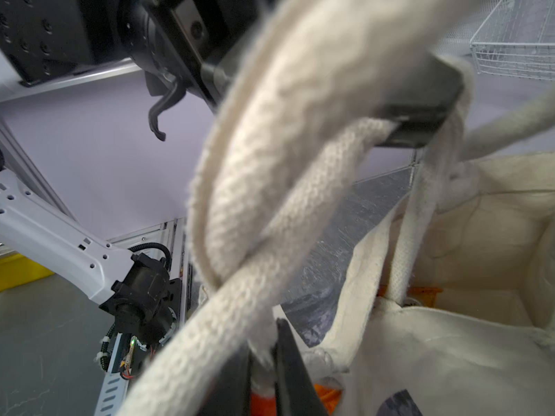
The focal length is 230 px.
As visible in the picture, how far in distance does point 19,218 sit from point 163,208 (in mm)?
399

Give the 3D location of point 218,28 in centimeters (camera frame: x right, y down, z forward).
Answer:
(-2.6, -7.4, 9.8)

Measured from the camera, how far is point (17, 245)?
25.5 centimetres

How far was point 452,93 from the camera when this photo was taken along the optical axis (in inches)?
2.75

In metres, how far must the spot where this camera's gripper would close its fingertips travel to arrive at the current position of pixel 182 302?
0.435

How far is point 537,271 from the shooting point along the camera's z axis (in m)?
0.229

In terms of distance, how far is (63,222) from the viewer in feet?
0.933

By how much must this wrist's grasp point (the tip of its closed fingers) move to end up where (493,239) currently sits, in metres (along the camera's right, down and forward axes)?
(0.203, -0.021, 0.132)

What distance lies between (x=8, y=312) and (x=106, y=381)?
357 mm

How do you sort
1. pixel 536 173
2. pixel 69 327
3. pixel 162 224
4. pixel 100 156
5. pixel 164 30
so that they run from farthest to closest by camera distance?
1. pixel 162 224
2. pixel 100 156
3. pixel 69 327
4. pixel 536 173
5. pixel 164 30

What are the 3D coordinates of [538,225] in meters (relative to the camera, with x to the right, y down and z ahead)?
(0.218, 0.013, 0.213)

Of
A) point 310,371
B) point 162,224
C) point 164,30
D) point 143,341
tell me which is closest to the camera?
point 164,30

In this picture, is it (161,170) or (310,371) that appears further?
(161,170)

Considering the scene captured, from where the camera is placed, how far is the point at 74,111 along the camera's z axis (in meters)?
0.468

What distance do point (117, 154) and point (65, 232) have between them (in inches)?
12.67

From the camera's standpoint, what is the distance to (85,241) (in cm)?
29.4

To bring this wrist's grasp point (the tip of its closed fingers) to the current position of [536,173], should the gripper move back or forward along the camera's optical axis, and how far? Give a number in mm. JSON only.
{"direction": "forward", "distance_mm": 103}

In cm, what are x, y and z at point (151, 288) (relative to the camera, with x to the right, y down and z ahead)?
(-18.7, 11.1, 33.5)

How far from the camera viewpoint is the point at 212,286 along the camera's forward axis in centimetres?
6.5

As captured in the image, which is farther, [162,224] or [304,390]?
[162,224]

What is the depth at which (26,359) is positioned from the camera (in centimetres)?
40.9

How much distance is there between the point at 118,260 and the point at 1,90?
226mm

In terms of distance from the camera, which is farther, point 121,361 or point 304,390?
point 121,361

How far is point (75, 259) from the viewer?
28.1cm

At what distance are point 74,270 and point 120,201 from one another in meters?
0.370

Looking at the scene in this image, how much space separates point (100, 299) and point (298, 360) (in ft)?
1.128

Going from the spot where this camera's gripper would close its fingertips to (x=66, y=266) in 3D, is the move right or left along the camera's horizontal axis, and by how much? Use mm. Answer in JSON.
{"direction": "left", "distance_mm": 260}
